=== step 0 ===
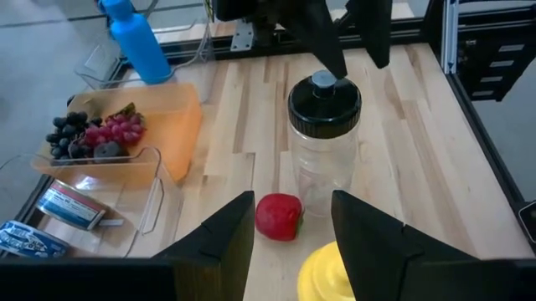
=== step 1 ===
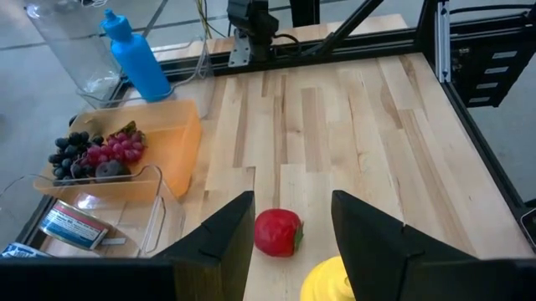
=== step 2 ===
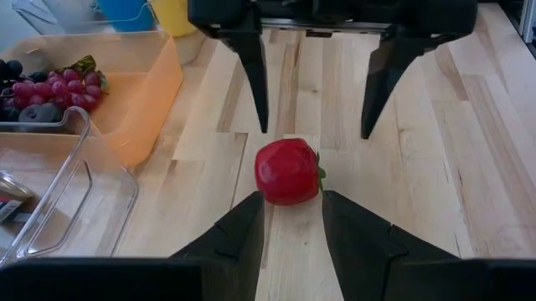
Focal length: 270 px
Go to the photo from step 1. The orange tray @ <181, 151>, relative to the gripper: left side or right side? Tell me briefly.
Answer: Compared with the jaws, the orange tray @ <181, 151> is off to the left.
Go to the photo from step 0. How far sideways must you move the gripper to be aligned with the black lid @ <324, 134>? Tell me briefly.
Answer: The left/right gap between the gripper fingers and the black lid @ <324, 134> measures 37 millimetres right.
